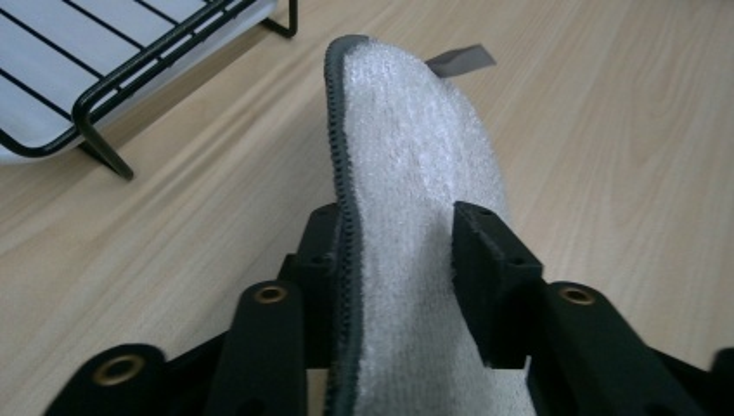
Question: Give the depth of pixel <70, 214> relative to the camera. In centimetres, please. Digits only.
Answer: 14.2

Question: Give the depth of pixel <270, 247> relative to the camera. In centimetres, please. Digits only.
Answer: 14.8

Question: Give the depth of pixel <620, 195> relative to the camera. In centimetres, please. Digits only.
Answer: 18.4

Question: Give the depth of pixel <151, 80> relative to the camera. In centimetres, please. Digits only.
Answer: 13.4

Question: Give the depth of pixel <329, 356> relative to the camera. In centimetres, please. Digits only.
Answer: 7.7

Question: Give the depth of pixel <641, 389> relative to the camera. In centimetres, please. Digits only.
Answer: 4.8

